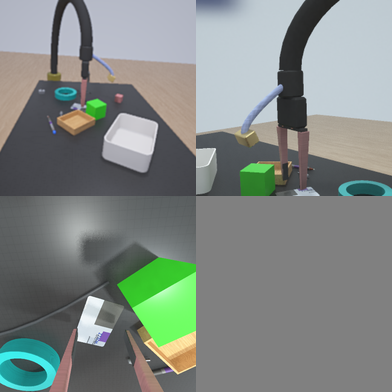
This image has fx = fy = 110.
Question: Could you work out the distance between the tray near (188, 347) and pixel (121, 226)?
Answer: about 225 millimeters

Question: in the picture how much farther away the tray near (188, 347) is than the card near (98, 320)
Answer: about 32 millimeters

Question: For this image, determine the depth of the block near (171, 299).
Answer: about 89 millimeters

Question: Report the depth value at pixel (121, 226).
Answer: about 116 millimeters

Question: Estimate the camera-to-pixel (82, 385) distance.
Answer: about 236 millimeters

